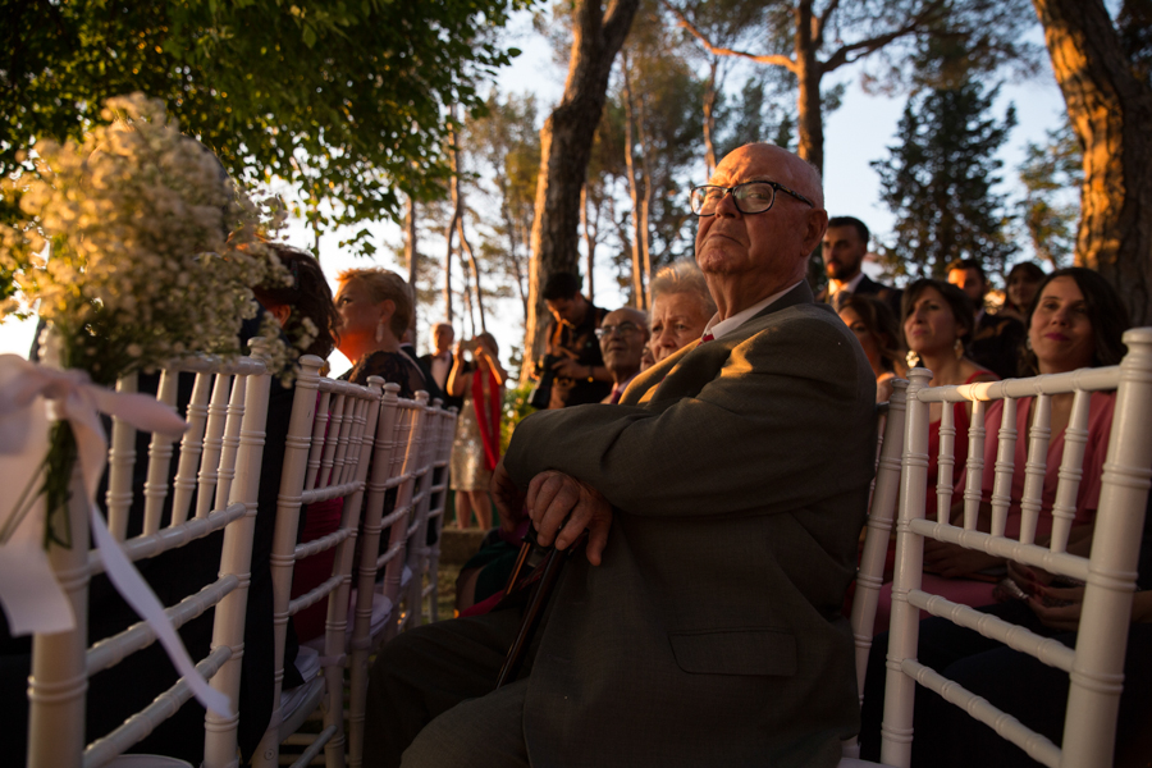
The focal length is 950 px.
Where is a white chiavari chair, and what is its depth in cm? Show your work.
Location: (423, 517)
Edges: (417, 625), (425, 394)
Size in the image = sqrt((425 - 417)**2 + (625 - 394)**2) = 231 px
True size ~ 74.6 cm
Depth = focal length * true size / size in the image = 950 * 74.6 / 231 = 306.8 cm
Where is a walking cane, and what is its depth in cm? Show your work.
Location: (534, 602)
Edges: (499, 688), (584, 531)
Size in the image = sqrt((584 - 499)**2 + (688 - 531)**2) = 179 px
True size ~ 35.4 cm
Depth = focal length * true size / size in the image = 950 * 35.4 / 179 = 187.9 cm
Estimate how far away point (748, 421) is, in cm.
173.8
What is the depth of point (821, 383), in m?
1.788
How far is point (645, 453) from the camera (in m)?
1.752
